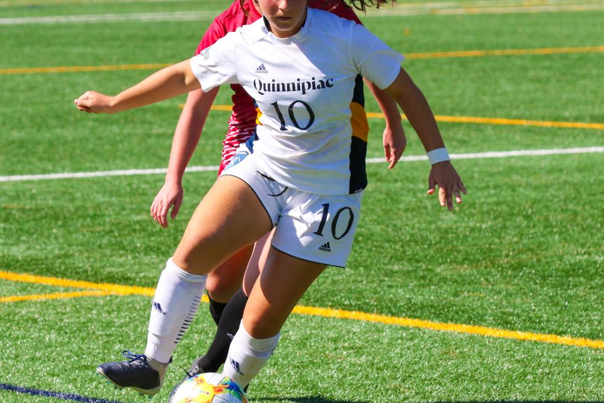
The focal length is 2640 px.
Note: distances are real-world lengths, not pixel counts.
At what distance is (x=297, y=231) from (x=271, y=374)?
1.72 m

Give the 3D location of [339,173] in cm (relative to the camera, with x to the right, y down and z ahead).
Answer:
(13, -10, 893)

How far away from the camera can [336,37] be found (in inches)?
343

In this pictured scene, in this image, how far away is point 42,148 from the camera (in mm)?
21691

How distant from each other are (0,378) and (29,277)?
333cm

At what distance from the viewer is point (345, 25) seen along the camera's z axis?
8777 millimetres

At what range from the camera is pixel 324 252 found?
8892 millimetres

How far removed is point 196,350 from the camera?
11.3 meters

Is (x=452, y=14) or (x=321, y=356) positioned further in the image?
(x=452, y=14)

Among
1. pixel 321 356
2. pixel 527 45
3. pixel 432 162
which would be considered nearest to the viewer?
pixel 432 162

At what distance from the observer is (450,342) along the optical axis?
11.3 meters

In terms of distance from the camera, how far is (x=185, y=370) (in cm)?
1064

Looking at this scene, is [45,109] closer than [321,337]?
No

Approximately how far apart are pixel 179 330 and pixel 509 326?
288cm

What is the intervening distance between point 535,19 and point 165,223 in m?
38.0

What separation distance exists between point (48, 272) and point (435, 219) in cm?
328

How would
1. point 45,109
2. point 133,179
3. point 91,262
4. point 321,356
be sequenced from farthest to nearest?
point 45,109 > point 133,179 > point 91,262 > point 321,356

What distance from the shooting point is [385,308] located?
1232 centimetres

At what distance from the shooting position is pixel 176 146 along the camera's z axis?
30.9 feet

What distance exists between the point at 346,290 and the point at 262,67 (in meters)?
4.30

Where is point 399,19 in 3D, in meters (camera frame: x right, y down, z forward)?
(1.78, -3.32, 47.97)

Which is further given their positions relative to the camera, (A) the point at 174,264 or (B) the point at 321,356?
(B) the point at 321,356

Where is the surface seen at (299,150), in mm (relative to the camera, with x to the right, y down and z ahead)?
(-7, -171, 8884)
